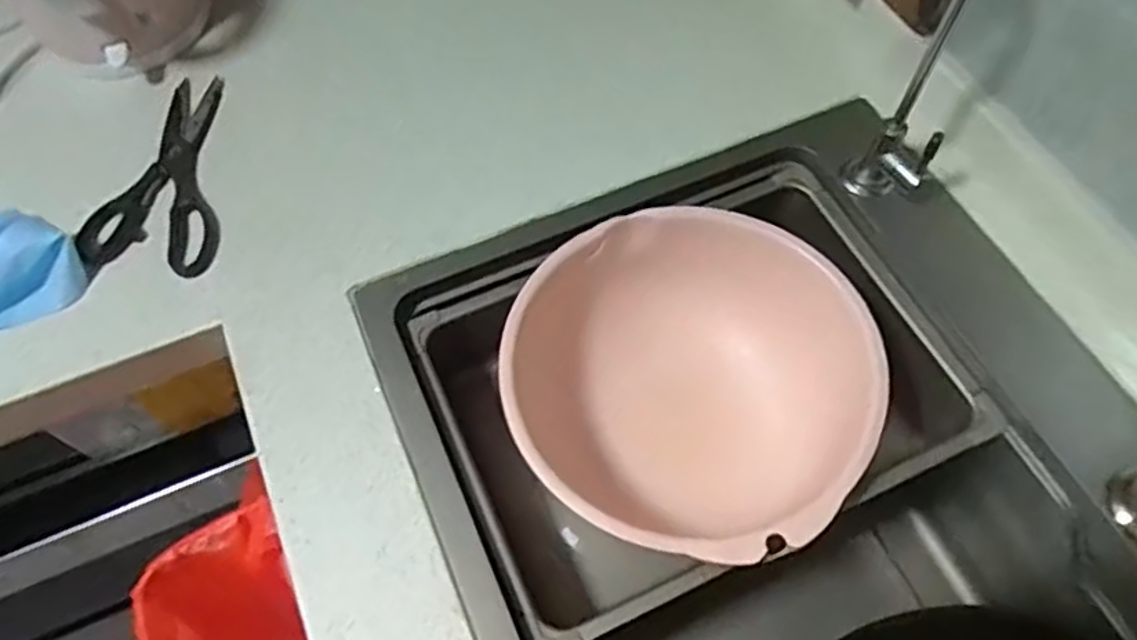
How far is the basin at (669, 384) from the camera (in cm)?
57.4
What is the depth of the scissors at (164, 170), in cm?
67.4
